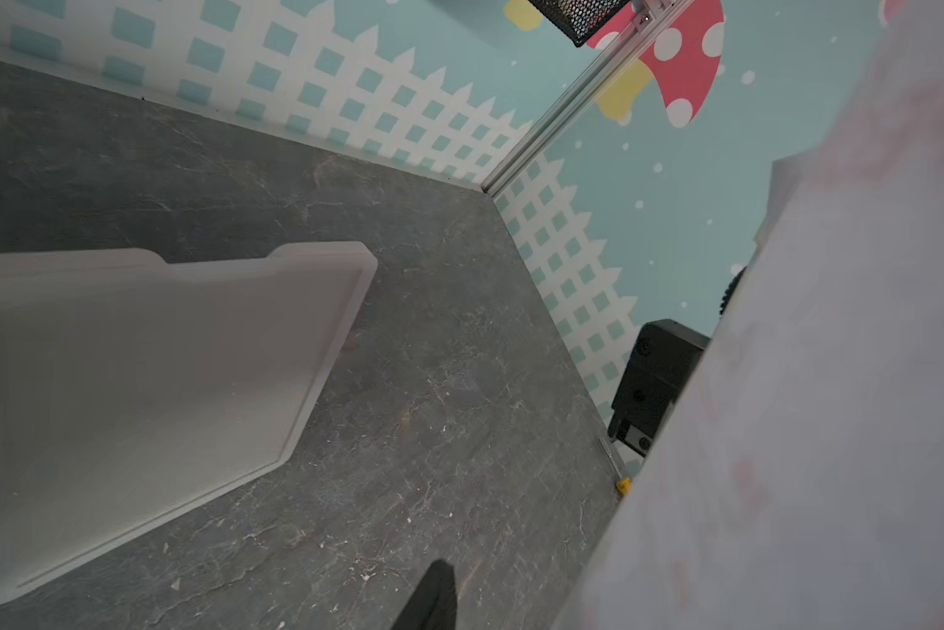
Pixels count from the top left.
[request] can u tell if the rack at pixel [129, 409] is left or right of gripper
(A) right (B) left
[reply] B
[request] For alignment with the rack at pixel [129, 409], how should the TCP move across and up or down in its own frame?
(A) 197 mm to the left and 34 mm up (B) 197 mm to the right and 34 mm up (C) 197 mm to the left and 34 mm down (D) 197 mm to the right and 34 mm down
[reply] C
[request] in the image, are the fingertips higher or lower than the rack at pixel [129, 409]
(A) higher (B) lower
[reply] B
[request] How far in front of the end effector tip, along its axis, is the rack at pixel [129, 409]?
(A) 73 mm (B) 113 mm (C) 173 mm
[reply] B
